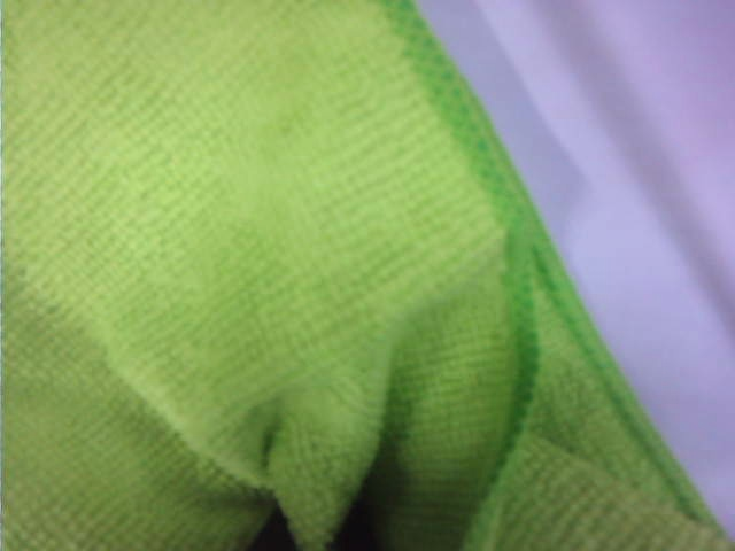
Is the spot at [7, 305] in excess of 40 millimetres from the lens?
yes
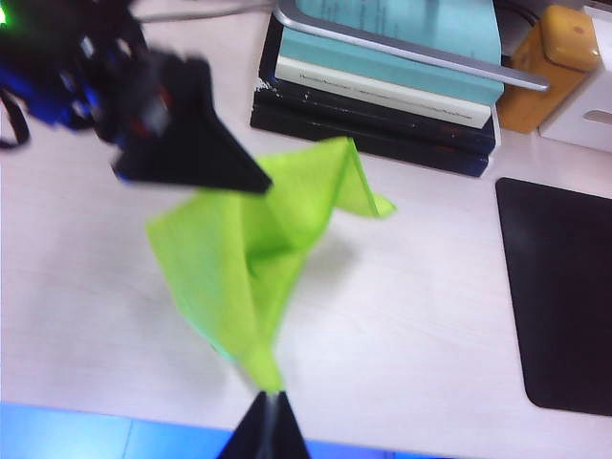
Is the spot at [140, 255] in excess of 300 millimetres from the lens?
yes
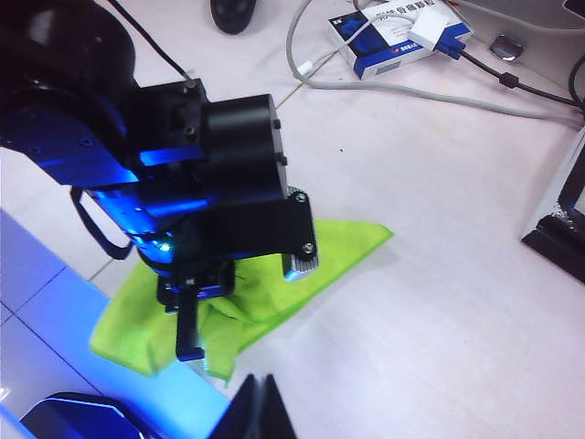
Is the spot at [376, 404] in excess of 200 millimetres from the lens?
yes
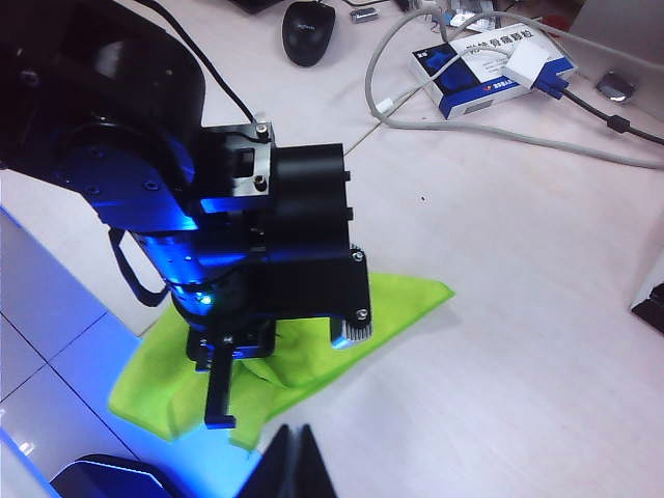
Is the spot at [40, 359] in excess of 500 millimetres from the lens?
yes
